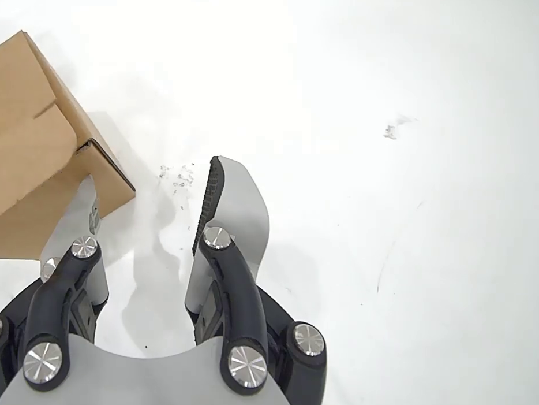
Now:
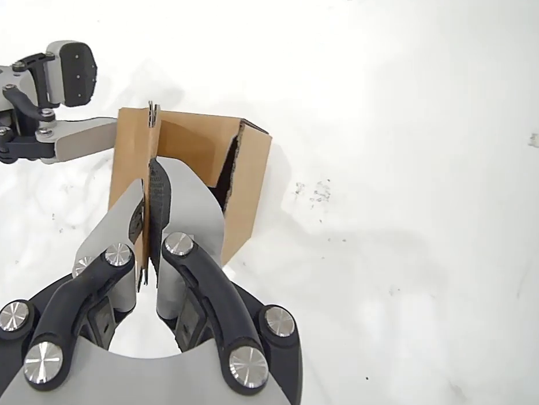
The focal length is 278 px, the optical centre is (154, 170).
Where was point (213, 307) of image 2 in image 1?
on the gripper
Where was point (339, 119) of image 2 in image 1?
[208, 103]
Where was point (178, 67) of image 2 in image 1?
[54, 39]
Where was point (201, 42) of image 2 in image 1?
[82, 16]
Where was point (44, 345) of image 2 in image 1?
on the gripper
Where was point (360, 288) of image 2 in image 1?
hidden
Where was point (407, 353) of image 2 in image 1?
hidden
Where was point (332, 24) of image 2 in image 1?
[211, 13]
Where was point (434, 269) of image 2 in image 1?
[290, 257]
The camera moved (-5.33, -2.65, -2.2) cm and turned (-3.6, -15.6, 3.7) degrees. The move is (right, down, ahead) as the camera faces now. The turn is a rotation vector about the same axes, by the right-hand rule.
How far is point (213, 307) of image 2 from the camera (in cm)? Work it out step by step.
In image 1: it moves with the camera, so can't triangulate
Depth ≈ 6.7 cm
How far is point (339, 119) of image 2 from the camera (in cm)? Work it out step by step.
In image 1: (208, 103)
Lens distortion: too large to triangulate
Depth ≈ 20.2 cm
